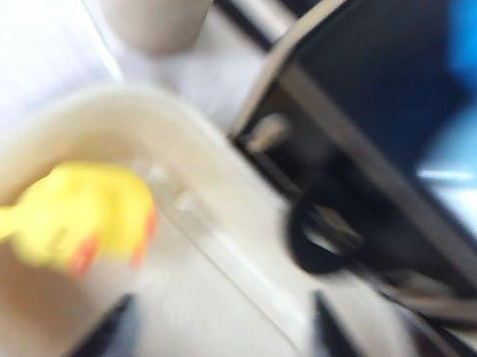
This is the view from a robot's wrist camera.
How far ahead of the fingertips, along the approach axis, is the yellow duck? Tell me briefly. About 6.6 cm along the axis.
How far apart sideways are the gripper tips and the yellow duck, and in what direction? Tell me briefly. It's 6.2 cm left.
